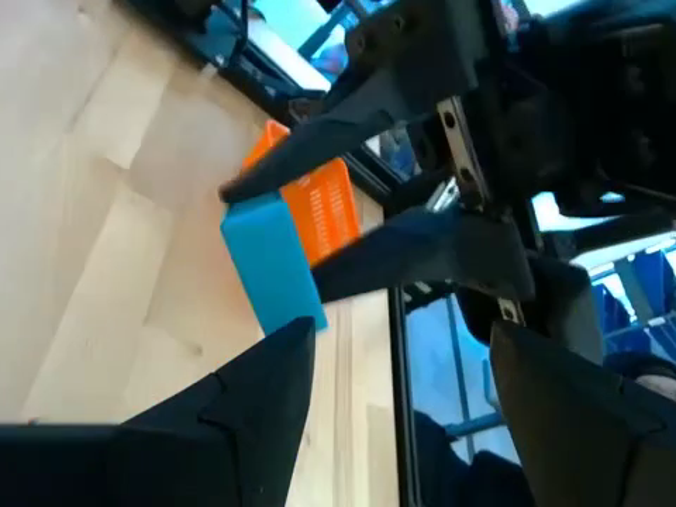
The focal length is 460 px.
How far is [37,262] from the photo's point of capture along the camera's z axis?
28.3 centimetres

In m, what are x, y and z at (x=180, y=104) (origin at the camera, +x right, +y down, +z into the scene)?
(-0.147, -0.140, 0.436)

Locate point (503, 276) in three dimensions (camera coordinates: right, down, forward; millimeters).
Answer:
(54, 8, 145)

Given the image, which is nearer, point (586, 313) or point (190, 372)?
point (586, 313)

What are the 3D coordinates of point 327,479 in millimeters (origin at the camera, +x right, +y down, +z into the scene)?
(-8, 188, 376)

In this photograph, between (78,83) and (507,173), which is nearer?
(507,173)

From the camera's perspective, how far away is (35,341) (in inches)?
10.38

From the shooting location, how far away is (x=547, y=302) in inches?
6.16

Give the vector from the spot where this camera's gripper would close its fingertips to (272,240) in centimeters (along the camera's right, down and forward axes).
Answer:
(-3.1, -2.3, 0.0)

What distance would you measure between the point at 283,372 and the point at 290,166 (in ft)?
0.218

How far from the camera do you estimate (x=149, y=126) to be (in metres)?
0.397

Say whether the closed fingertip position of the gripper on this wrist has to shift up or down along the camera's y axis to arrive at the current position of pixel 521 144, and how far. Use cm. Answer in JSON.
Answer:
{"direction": "up", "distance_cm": 5.5}

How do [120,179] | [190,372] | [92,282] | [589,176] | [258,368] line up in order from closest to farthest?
1. [258,368]
2. [589,176]
3. [92,282]
4. [190,372]
5. [120,179]

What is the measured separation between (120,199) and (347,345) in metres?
0.251

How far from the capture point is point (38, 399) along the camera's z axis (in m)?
0.253

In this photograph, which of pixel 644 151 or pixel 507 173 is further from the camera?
pixel 507 173

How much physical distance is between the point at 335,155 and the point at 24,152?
0.272 meters

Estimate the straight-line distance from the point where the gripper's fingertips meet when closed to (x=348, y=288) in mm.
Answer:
35

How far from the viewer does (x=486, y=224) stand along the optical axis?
0.471 feet

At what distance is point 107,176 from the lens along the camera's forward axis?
0.344 m

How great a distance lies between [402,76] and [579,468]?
0.340 feet

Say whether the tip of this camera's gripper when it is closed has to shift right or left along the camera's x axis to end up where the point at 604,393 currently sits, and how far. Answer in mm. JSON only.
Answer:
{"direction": "right", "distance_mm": 25}

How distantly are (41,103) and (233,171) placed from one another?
164 millimetres

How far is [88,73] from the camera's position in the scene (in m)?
0.371

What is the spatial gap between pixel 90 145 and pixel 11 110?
0.050m

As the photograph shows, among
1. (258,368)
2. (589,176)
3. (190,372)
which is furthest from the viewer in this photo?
(190,372)

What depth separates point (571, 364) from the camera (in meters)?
0.078
